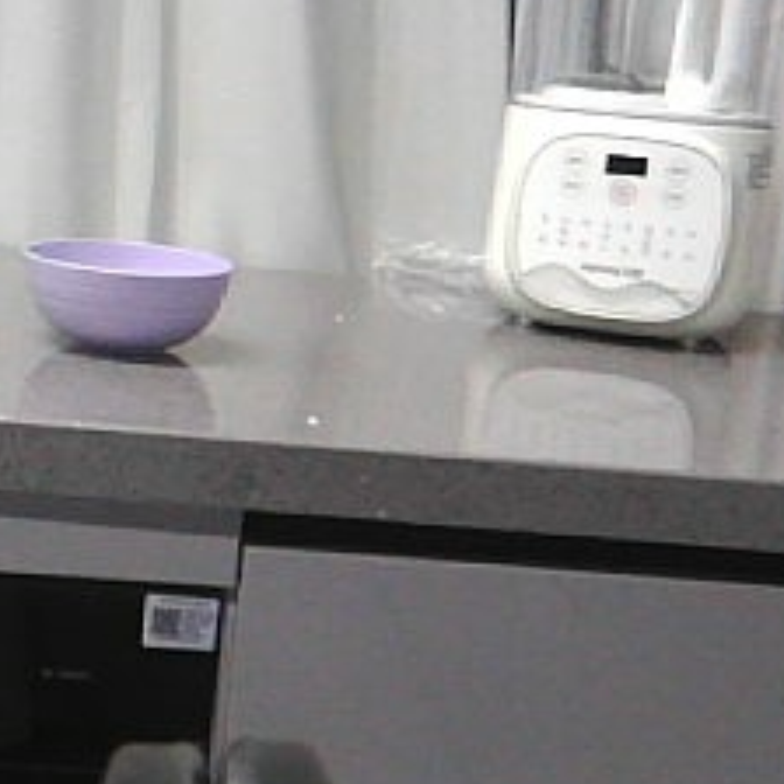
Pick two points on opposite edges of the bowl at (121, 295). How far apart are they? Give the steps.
Actual span ≈ 11.4 cm
Edge pixels: (36, 295), (222, 295)
Span in pixels = 222 − 36 = 186 px
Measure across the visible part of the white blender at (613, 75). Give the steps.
Actual span ≈ 18.7 cm
Edge pixels: (514, 62), (771, 96)
Span in pixels = √((771 − 514)² + (96 − 62)²) = 259 px
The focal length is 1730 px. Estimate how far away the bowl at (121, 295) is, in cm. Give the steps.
Distance = focal length × actual span ÷ span in pixels = 1730 × 11.4 ÷ 186 = 106.0 cm
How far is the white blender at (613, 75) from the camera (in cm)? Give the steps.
Distance = focal length × actual span ÷ span in pixels = 1730 × 18.7 ÷ 259 = 124.9 cm
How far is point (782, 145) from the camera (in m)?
1.355
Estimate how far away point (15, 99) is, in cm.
150.3
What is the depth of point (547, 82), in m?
1.271
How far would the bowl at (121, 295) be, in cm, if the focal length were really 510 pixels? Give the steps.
Distance = focal length × actual span ÷ span in pixels = 510 × 11.4 ÷ 186 = 31.3 cm
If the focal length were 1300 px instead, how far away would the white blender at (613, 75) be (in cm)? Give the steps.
Distance = focal length × actual span ÷ span in pixels = 1300 × 18.7 ÷ 259 = 93.9 cm
